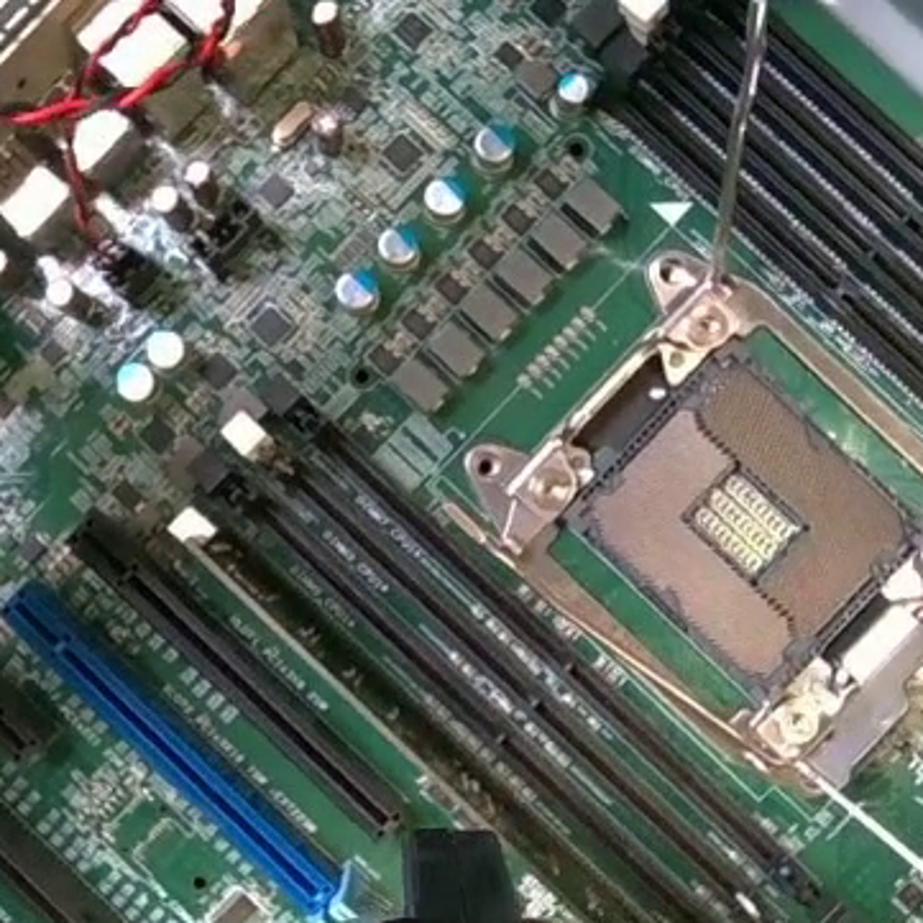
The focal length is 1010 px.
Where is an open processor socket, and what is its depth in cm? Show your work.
Location: (752, 515)
Opposite edges: (597, 391), (909, 678)
Size in the image = √((909 − 597)² + (678 − 391)²) = 424 px
Actual size ≈ 8.5 cm
Depth = focal length × actual size / size in the image = 1010 × 8.5 / 424 = 20.2 cm
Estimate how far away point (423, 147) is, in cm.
21.5
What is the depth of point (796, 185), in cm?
20.9
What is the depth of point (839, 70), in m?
0.211
